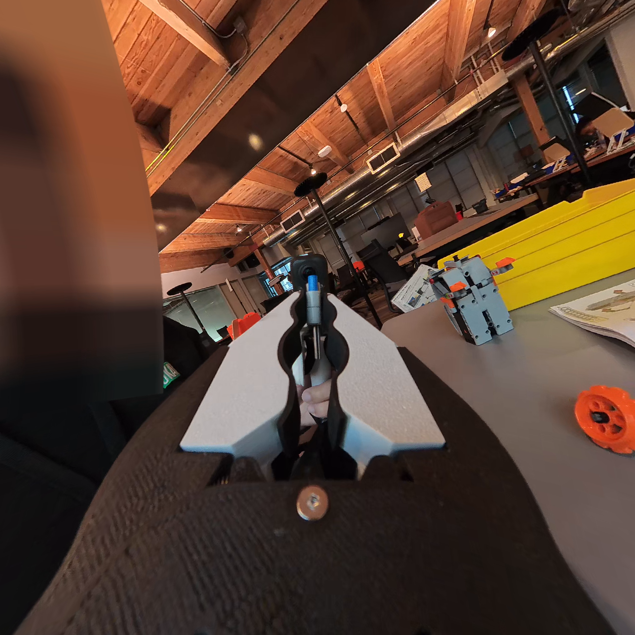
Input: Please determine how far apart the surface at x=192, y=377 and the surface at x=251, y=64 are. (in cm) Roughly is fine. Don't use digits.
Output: three hundred sixty-five centimetres
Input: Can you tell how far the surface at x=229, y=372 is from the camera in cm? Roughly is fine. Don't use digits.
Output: eight centimetres
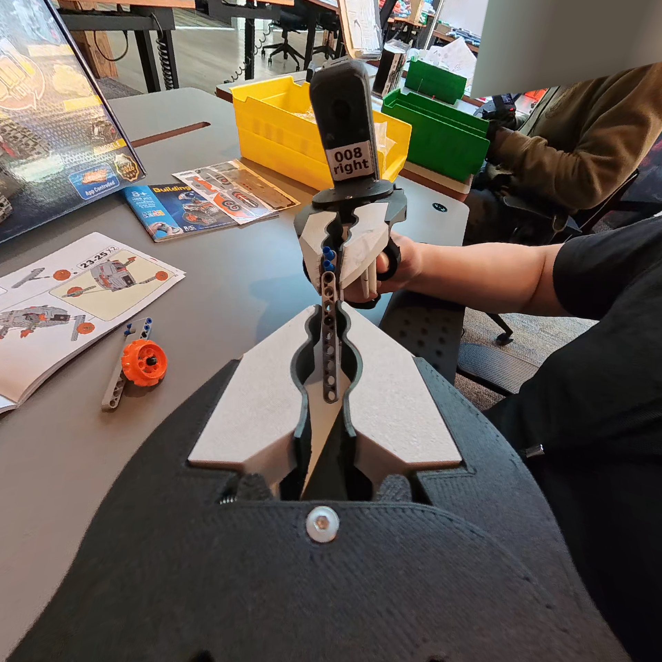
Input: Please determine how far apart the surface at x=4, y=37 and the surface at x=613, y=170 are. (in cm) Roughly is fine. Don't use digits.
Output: one hundred ten centimetres
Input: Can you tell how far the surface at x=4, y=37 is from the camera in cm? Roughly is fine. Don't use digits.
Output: twenty-six centimetres
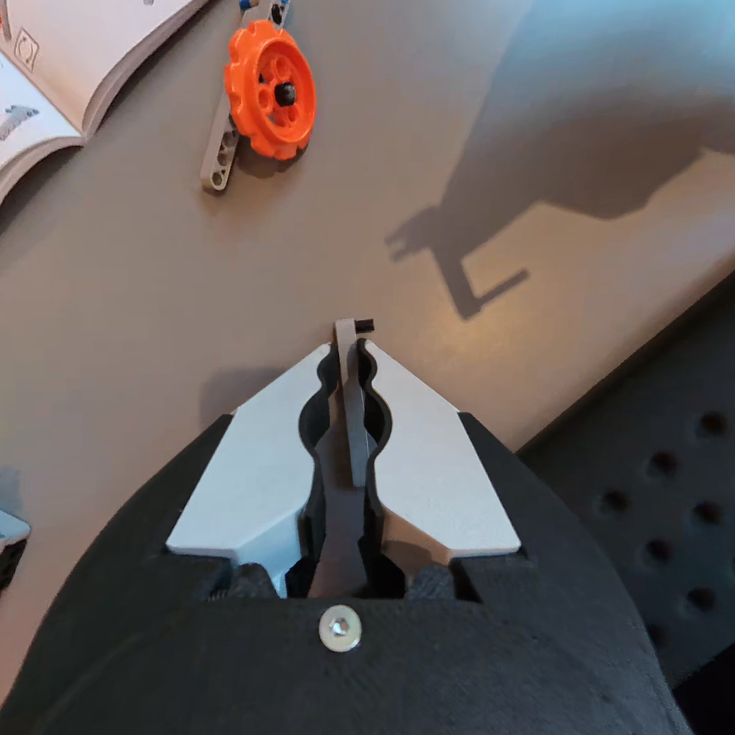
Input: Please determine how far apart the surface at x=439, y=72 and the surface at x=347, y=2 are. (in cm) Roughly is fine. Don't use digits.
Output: five centimetres
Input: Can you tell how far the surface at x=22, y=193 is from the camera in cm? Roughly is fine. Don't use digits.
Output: sixteen centimetres
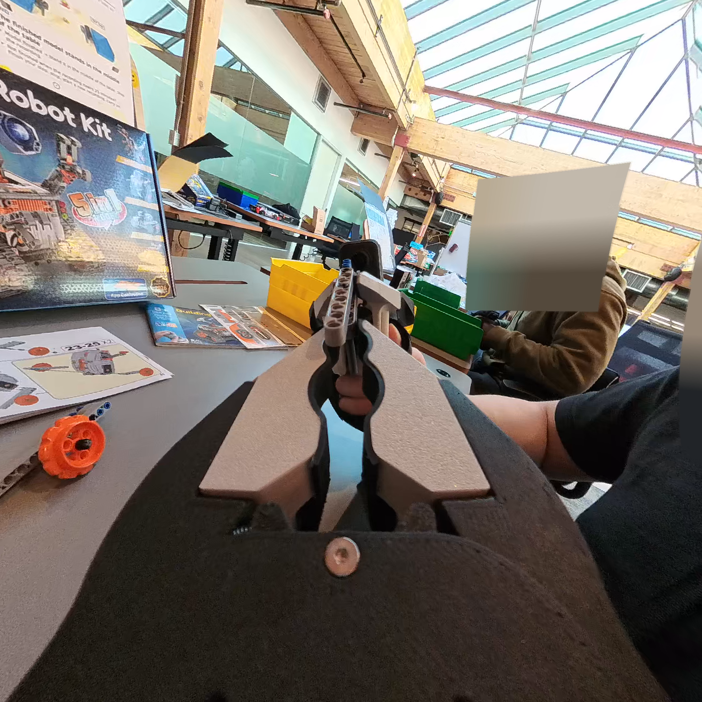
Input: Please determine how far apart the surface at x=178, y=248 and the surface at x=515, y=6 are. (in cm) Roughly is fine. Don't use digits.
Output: five hundred ninety-four centimetres
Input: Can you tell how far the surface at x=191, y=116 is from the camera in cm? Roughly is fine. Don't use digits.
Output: two hundred fifty-nine centimetres
